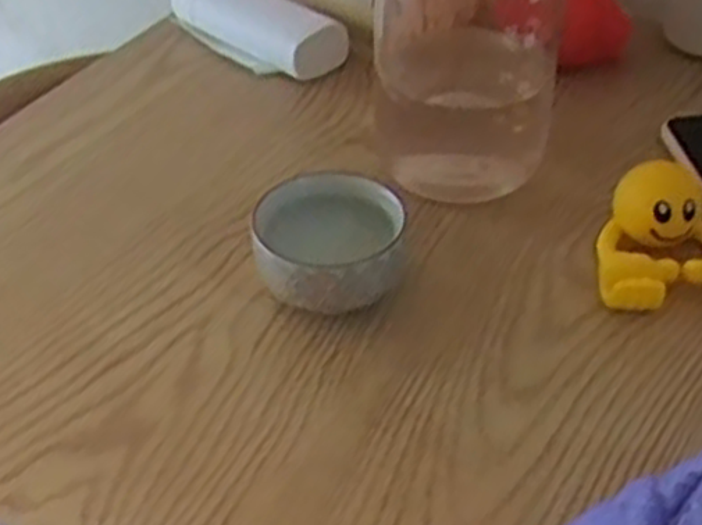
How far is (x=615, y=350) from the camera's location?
1.664 ft

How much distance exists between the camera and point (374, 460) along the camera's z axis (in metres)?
0.457

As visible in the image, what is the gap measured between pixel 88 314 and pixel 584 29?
0.414 metres

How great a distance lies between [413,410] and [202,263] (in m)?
0.160

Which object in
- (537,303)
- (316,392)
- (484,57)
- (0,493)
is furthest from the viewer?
(484,57)

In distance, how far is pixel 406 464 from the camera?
1.494 feet

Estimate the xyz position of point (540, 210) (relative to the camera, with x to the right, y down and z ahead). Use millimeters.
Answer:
(114, -32, 592)

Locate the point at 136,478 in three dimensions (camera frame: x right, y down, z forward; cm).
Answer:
(-9.8, 9.9, 44.7)

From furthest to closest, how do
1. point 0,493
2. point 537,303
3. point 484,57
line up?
point 484,57 > point 537,303 > point 0,493

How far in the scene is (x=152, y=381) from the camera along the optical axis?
489 millimetres

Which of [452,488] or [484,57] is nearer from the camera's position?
[452,488]

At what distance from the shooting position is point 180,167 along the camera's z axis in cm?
62.5

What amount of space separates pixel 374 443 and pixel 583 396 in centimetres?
10.9

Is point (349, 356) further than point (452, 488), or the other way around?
point (349, 356)

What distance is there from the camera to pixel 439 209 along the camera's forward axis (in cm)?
59.8

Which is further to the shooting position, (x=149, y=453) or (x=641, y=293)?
(x=641, y=293)

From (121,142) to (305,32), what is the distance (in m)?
0.157

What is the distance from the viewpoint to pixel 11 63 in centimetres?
120.5

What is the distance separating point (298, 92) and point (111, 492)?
34.6 centimetres

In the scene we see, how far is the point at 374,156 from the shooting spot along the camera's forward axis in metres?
0.628

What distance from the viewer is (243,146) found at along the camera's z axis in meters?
0.642

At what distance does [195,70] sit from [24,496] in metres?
0.391

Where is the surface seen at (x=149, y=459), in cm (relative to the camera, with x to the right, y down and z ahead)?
(-9.4, 9.2, 45.5)
